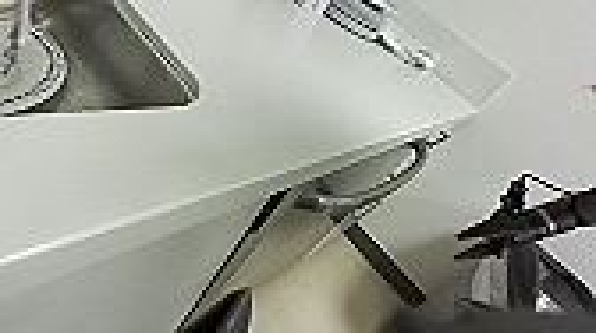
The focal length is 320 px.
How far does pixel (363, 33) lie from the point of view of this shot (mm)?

1023 mm

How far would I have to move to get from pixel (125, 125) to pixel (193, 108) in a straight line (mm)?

75 mm

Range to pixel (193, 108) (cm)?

32.6 cm

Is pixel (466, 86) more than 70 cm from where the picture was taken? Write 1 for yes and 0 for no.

1

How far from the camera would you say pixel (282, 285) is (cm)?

132.1 cm

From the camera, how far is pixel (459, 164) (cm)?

133.6 cm

